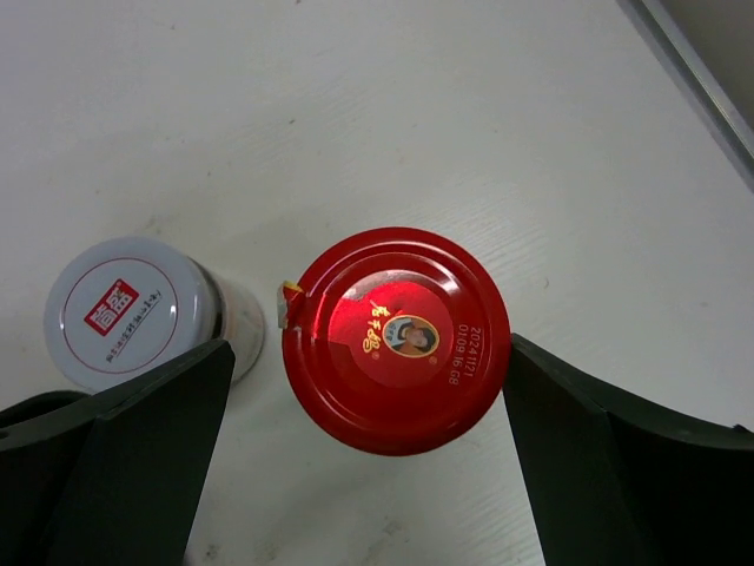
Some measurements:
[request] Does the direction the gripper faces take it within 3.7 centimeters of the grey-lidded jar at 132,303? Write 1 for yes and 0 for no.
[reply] 0
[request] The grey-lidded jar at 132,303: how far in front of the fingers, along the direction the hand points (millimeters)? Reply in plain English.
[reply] Counting only the direction the gripper points, the grey-lidded jar at 132,303 is ahead of the jaw tips by 28 millimeters.
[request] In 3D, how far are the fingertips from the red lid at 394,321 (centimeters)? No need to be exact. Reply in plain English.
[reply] Straight-line range from the fingertips to the red lid at 394,321: 2 centimeters.
